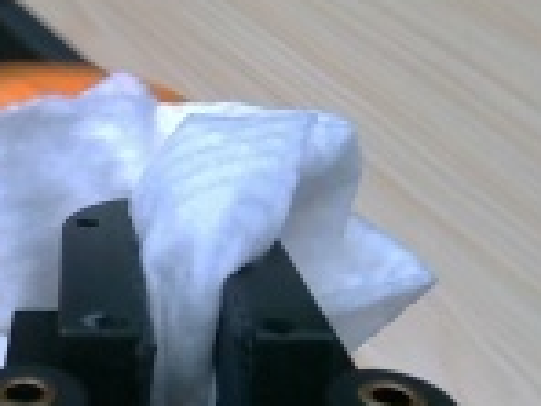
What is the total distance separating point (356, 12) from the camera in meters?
0.39

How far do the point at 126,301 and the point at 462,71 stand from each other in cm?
31.2

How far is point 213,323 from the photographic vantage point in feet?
0.28

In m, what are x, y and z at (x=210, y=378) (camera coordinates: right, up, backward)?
(-0.007, -0.019, -0.085)

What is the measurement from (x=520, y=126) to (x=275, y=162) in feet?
0.89

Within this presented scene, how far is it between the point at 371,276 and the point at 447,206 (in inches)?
8.01

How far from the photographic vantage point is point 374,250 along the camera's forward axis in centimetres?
11.4

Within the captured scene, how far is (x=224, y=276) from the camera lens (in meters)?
0.09

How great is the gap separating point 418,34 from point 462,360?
17.1 centimetres

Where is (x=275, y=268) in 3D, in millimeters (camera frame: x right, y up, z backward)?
(0, -7, -88)

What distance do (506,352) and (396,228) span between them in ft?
0.18

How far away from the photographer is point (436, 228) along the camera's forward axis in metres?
0.30

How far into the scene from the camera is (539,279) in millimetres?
291

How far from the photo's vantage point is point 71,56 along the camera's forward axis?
16.6 centimetres

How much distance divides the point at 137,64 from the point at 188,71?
2.3cm

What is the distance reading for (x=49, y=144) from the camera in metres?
0.10

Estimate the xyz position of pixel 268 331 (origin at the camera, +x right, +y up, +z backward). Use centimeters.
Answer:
(-0.1, -1.2, -7.7)

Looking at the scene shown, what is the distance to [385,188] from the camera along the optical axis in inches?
12.28
